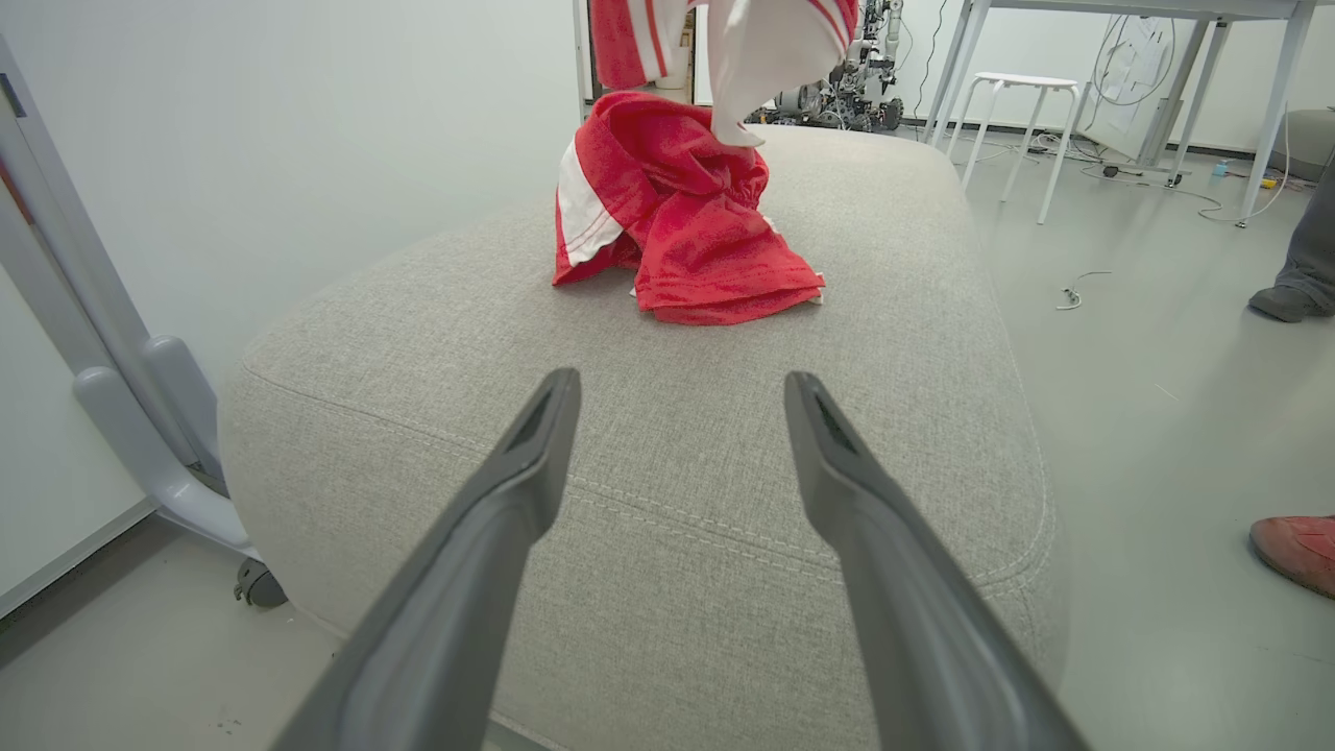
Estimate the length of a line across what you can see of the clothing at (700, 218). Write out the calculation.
Actual span ≈ 14.4 cm
Opposite edges: (558, 182), (783, 239)
Span in the image = √((783 - 558)² + (239 - 182)²) = 232 px
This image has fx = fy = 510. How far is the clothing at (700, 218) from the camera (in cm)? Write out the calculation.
Distance from the camera = focal length × actual span / span in the image = 510 × 14.4 / 232 = 31.7 cm
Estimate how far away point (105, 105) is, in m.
0.440
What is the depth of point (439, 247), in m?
0.415
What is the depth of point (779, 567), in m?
0.210
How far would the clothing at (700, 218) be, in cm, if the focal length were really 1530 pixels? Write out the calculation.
Distance from the camera = focal length × actual span / span in the image = 1530 × 14.4 / 232 = 95.0 cm
